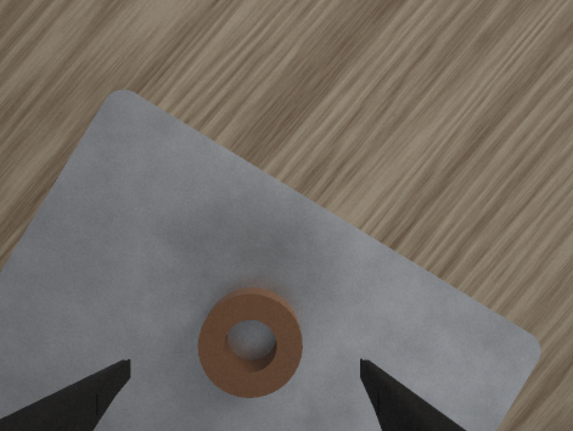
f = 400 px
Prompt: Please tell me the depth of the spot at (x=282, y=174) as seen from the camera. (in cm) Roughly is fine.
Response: ~26 centimetres

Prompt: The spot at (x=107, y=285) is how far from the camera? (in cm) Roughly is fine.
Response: ~26 centimetres

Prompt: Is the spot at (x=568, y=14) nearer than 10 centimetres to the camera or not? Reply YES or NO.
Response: NO

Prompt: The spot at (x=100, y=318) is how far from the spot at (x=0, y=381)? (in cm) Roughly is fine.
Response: ~7 centimetres

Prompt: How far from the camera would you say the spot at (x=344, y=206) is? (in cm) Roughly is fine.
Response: ~26 centimetres

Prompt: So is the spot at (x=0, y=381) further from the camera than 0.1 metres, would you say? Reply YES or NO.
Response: YES

